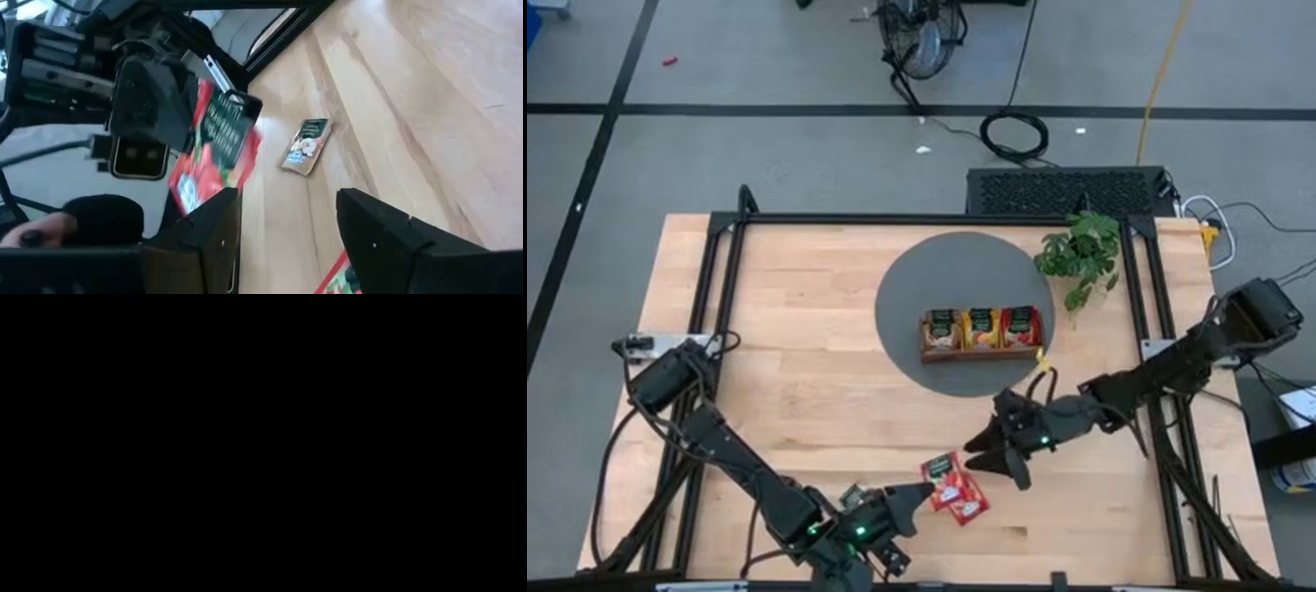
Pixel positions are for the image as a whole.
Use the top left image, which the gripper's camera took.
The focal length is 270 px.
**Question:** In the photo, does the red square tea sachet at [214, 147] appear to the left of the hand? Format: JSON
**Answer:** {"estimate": true}

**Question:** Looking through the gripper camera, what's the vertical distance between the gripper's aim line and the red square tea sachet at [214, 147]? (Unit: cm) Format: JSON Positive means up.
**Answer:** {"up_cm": 0.9}

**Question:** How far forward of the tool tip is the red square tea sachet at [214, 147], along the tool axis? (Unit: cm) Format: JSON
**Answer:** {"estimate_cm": 3.1}

